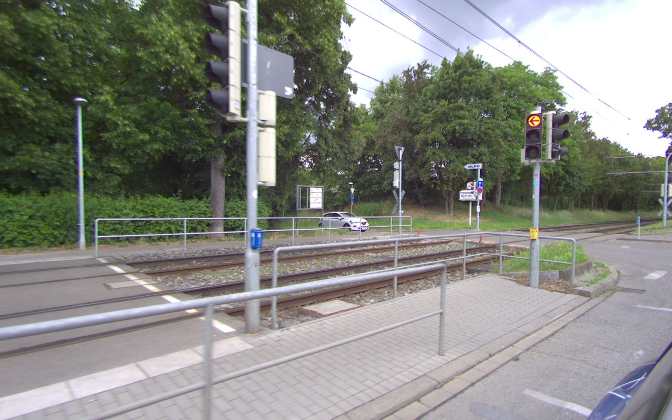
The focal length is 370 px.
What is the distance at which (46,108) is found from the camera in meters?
10.4

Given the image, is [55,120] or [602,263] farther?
[55,120]

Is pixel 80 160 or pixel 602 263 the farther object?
pixel 80 160

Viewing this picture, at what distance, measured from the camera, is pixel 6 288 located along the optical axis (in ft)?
18.5

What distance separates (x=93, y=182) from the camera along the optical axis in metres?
11.9

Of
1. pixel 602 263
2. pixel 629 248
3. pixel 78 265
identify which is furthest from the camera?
pixel 629 248

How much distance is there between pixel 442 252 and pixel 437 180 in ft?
92.4

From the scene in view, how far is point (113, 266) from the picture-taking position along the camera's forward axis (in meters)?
7.84

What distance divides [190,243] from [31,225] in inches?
167

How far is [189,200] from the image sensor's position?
13618mm

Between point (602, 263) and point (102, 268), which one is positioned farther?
point (602, 263)

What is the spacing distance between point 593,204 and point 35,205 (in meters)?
75.7

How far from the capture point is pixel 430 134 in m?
30.8

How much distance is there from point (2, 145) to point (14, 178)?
0.91 metres

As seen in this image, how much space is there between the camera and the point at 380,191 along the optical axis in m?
43.8

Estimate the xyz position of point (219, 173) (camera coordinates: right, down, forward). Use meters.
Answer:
(-4.37, -1.33, 13.69)

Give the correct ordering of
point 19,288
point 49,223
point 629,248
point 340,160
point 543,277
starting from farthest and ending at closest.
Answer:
point 340,160, point 629,248, point 49,223, point 543,277, point 19,288

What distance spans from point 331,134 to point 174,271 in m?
12.2

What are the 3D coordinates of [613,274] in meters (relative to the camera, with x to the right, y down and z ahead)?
(6.03, 1.34, 8.17)

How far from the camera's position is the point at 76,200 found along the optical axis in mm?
10787

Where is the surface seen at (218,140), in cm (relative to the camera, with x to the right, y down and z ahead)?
(-435, -246, 1343)

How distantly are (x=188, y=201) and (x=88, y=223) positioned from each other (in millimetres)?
3122

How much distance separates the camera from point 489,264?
894cm
